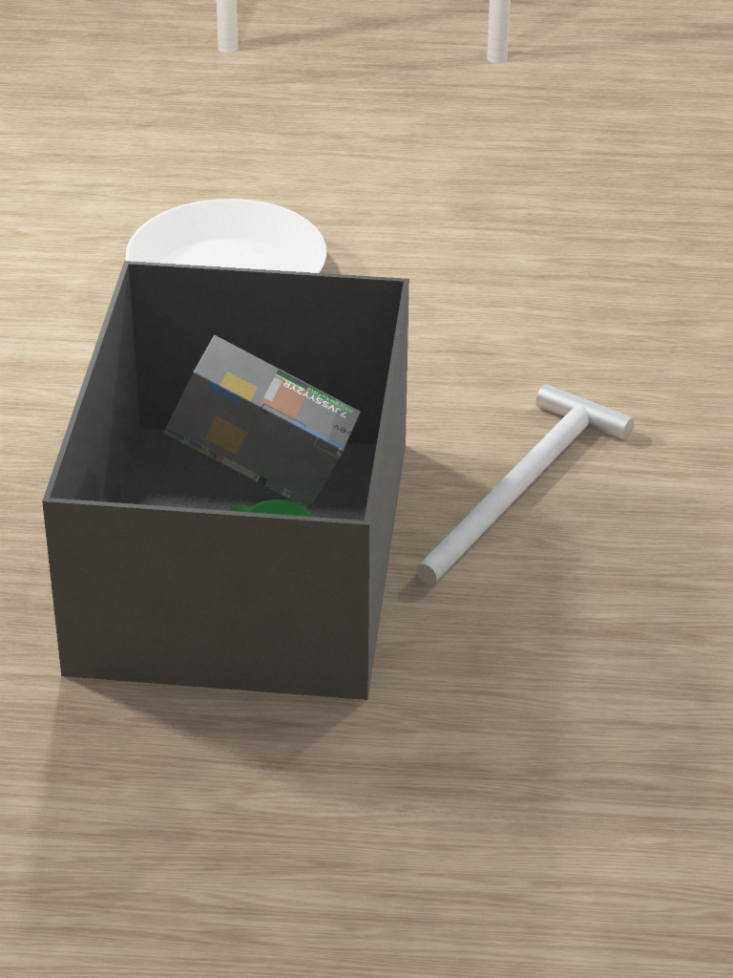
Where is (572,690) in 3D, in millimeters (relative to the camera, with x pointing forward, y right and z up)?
(2178, 199, -195)

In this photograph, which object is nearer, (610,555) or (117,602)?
(117,602)

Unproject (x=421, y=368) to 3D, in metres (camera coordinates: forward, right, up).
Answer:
(2.589, 0.063, 0.139)

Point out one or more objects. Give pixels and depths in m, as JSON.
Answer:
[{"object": "box", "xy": [261, 422], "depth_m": 2.210}]

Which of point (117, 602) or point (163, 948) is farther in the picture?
point (117, 602)

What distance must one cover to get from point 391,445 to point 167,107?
0.977 meters

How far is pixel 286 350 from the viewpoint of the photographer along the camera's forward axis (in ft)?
7.891

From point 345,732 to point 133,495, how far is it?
41.8 centimetres

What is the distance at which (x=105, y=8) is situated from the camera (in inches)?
128.91

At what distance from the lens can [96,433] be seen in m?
2.252

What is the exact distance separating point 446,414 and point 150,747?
0.597 metres

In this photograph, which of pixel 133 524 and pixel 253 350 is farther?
pixel 253 350

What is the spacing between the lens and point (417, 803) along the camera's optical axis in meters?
2.063

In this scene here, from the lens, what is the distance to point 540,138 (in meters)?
2.992

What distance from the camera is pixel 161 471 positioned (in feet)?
7.985

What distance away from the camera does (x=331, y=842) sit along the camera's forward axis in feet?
6.644

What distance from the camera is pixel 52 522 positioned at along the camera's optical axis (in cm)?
206.7

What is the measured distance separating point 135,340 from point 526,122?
0.833 meters
